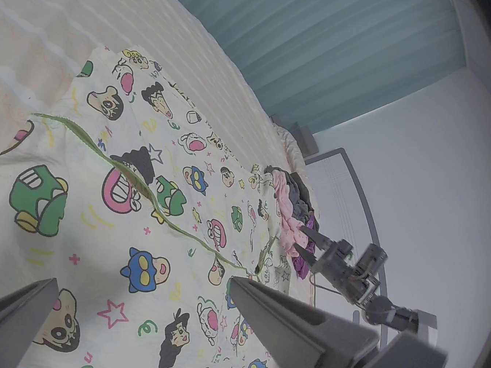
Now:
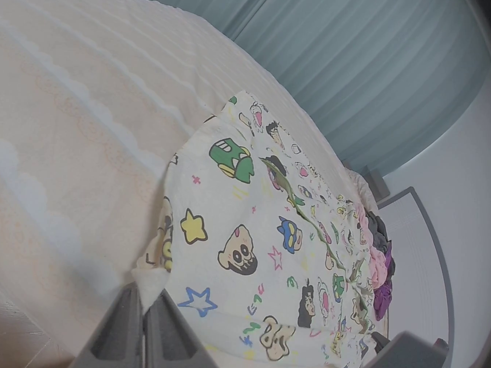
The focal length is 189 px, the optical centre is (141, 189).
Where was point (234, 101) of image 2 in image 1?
[88, 70]
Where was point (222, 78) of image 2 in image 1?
[97, 35]
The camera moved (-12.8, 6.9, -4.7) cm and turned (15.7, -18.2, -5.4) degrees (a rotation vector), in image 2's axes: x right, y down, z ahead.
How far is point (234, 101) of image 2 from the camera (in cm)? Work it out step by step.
Match in image 1: (88, 70)
Lens distortion: too large to triangulate
Depth: about 26.3 cm
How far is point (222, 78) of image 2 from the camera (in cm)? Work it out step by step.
Match in image 1: (97, 35)
Lens distortion: too large to triangulate
Depth: about 33.5 cm
